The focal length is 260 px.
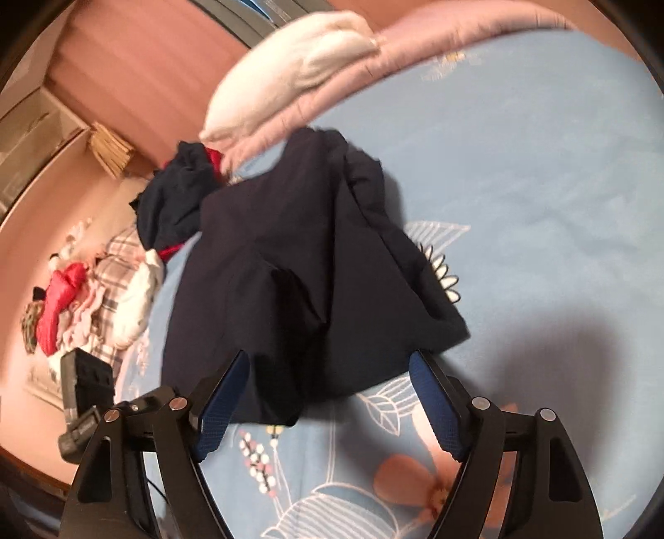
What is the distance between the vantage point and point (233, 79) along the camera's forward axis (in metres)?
0.47

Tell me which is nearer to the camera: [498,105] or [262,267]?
[262,267]

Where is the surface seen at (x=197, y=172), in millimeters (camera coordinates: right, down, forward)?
(-322, -270, 511)

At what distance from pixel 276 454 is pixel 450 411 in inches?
5.06

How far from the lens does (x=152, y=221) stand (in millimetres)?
597

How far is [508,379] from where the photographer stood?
89mm

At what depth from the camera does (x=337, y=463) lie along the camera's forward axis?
11.8 cm

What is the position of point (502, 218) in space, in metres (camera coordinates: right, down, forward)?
(0.103, -0.040, 0.127)

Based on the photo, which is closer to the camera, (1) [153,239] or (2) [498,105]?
(2) [498,105]

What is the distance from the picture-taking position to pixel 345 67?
1.344 feet

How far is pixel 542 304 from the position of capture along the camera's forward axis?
3.65 inches

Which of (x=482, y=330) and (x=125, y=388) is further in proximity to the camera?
(x=125, y=388)

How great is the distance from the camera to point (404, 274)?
0.13m

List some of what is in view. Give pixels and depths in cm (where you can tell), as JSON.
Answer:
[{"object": "white folded blanket", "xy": [298, 66], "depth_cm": 40.5}, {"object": "pink quilt", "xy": [415, 45]}]

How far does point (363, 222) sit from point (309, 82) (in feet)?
1.67

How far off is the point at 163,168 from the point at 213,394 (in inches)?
29.30

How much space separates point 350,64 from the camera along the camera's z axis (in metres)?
0.40

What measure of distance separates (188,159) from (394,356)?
725mm
